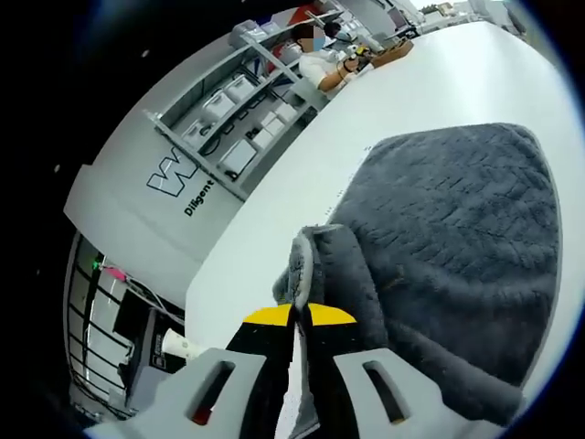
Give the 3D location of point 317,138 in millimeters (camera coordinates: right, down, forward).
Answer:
(81, -300, 673)

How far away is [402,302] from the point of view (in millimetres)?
149

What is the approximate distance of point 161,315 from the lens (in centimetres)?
179.0

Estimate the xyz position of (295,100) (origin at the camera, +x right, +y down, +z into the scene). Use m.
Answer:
(-0.003, -1.792, 2.524)

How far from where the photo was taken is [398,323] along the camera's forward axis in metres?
0.14

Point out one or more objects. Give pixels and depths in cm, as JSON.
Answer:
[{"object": "white table", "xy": [274, 229], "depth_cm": 46.5}, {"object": "dark grey plush towel", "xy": [457, 229], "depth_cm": 14.4}]

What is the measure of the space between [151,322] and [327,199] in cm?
243.6

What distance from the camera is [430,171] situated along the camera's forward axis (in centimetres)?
21.0

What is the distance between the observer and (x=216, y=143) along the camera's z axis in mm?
2230

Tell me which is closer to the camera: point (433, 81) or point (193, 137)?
point (433, 81)

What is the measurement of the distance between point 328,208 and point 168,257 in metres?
2.42

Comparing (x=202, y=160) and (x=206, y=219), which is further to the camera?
(x=206, y=219)

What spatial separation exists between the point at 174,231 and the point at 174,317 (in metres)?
1.12

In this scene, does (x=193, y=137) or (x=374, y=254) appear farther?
(x=193, y=137)

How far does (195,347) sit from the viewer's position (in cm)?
37.3

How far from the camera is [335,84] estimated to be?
45.40 inches

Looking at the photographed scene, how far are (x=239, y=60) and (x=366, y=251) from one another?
2821mm

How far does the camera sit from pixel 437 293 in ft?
0.42
